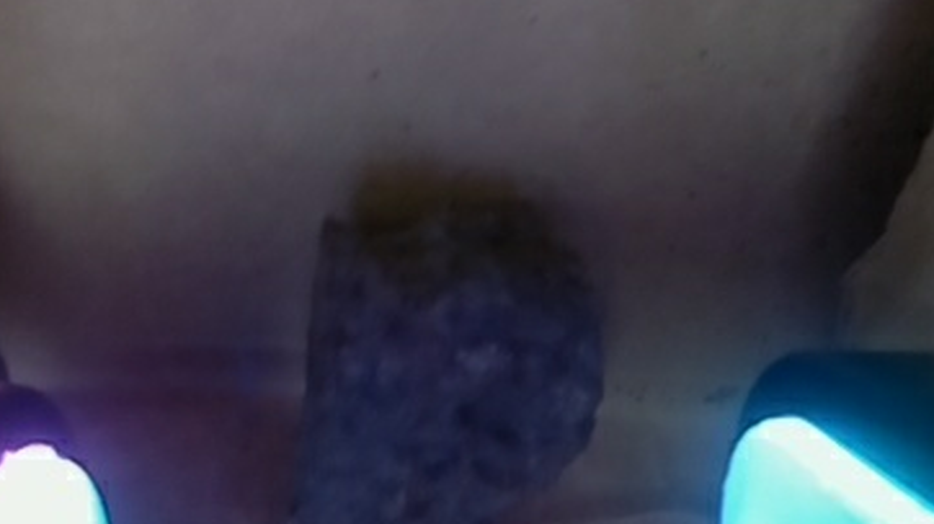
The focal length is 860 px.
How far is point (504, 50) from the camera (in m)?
0.091
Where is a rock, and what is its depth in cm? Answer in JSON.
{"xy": [455, 321], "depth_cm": 7.9}
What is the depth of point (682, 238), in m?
0.098
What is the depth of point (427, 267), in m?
0.079
